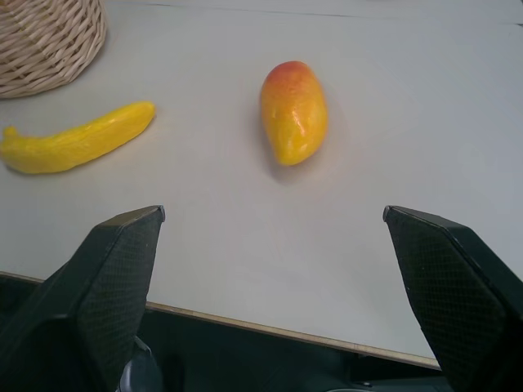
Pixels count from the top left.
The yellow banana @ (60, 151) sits 27.5cm from the camera.
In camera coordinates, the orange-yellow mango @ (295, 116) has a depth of 24.9cm.
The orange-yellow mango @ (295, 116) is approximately 5.4cm in width.
